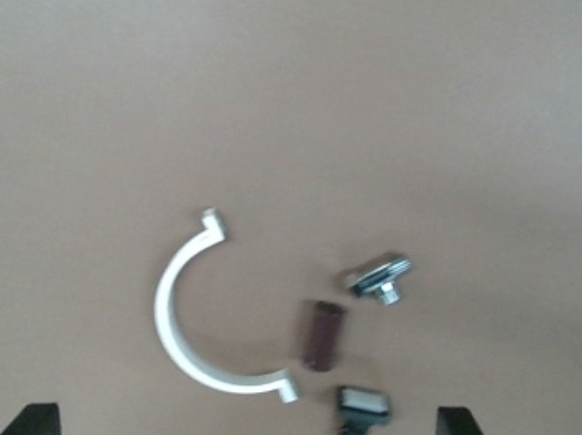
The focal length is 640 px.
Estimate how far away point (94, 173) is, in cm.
58.6
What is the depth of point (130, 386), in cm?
63.0
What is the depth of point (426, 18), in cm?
55.6
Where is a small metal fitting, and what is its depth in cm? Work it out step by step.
Location: (372, 278)
Opposite edges: (370, 295), (383, 254)
Span in pixels = sqrt((383 - 370)^2 + (295 - 254)^2) = 43 px
Real span ≈ 4.1 cm
Depth = focal length * real span / span in pixels = 640 * 4.1 / 43 = 61.0 cm
